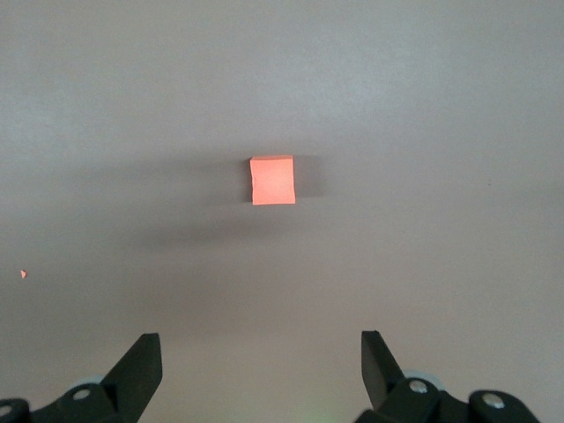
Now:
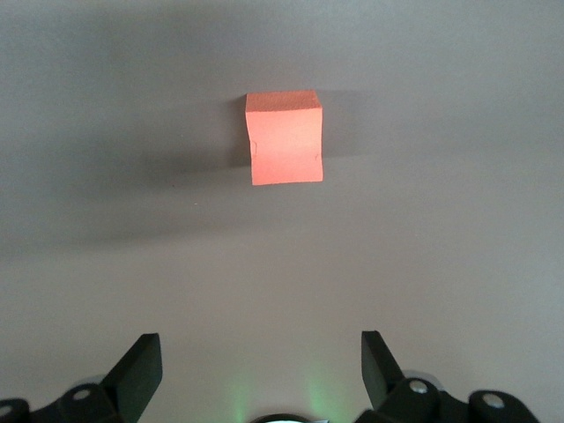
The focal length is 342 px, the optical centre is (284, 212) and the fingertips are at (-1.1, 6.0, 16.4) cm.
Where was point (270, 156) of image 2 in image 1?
[263, 186]
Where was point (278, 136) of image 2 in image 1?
[268, 174]
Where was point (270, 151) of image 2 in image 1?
[263, 183]
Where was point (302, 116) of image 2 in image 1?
[281, 163]
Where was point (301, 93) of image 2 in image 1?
[282, 156]
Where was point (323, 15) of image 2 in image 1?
[295, 115]
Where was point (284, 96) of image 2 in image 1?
[272, 156]
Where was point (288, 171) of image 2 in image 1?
[274, 196]
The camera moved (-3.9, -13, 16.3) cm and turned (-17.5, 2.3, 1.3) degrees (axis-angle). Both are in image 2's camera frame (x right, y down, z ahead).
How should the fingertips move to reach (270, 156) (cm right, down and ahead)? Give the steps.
Match in image 1: (263, 186)
Lens distortion: small
With the camera's turn undone = (263, 186) rotated by (17.5, -2.3, -1.3) degrees = (245, 75)
Shift in y = 75 - 156 = -81 px
Pixels from centre = 75 - 212 = -137 px
Depth = (focal length · move down - pixels from centre · move ahead) / shift = (342 · (-13) - (-137) · 16.3) / (-81) = (-4446 - (-2233.1)) / (-81) = -2212.9 / (-81) = 27.3 cm
Right of the camera = (x - centre x) · depth / focal length = (270 - 284) · 27.3 / 342 = -1.1 cm
Down from the camera = (y - centre y) · depth / focal length = (156 - 212) · 27.3 / 342 = -4.5 cm
From the fingertips = (right, down, depth) - fingertips = (-1.1, -4.5, 27.3) - (-1.1, 6.0, 16.4) = (0.0, -10.5, 10.9) cm
Between the fingers? no
